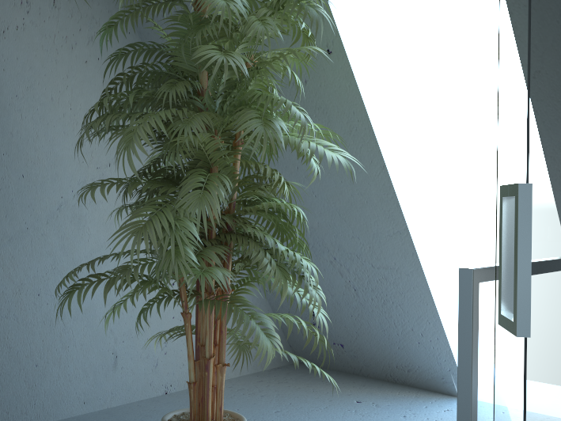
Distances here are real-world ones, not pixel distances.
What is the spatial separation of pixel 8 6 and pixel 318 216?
1.72 metres

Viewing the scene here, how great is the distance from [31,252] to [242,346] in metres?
1.06

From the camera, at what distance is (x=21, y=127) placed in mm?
2918

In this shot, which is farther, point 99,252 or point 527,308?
point 99,252

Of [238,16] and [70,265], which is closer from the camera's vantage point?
[238,16]

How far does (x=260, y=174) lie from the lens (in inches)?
99.3

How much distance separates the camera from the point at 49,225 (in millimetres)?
3037

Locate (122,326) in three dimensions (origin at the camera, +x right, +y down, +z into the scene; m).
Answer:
(-0.76, 0.56, 3.37)

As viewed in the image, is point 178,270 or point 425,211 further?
point 425,211

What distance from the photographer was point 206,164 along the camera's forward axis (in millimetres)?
2243

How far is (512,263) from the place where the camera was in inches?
29.1

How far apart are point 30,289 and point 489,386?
8.03ft

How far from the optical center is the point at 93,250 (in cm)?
322

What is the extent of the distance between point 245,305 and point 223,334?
0.59 feet

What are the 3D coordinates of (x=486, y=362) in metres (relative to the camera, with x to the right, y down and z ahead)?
(1.11, 0.82, 3.91)

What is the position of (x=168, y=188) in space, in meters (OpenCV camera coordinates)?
(-0.34, -0.07, 2.13)

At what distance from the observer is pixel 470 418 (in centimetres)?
138

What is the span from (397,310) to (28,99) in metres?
2.06

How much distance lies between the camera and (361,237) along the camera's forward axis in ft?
11.3

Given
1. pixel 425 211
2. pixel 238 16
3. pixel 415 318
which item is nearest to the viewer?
pixel 238 16

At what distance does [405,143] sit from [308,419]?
1335 millimetres

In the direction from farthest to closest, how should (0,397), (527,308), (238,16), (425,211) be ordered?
1. (425,211)
2. (0,397)
3. (238,16)
4. (527,308)

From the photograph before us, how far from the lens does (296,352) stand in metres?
4.39
